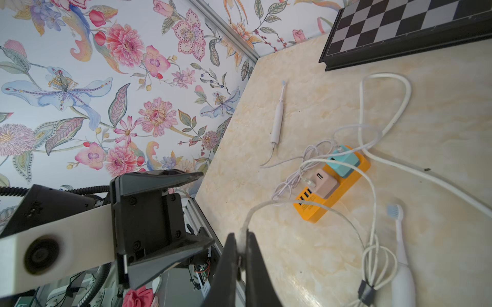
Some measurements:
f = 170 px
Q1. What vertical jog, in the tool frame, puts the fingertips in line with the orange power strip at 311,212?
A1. For the arm to point straight at the orange power strip at 311,212, its up/down shift in the tool frame is 168 millimeters down.

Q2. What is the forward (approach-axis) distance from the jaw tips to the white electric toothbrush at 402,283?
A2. Around 66 millimeters to go.

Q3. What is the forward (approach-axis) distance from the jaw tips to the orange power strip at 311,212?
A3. Around 185 millimeters to go.

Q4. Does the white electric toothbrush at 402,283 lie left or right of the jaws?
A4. Right, judging by the image.

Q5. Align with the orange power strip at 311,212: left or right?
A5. That's right.

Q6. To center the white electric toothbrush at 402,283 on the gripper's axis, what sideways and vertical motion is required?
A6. Move the gripper 211 millimeters right and 161 millimeters down.

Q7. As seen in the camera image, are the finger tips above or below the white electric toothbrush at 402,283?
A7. The finger tips appear above the white electric toothbrush at 402,283 in the camera image.

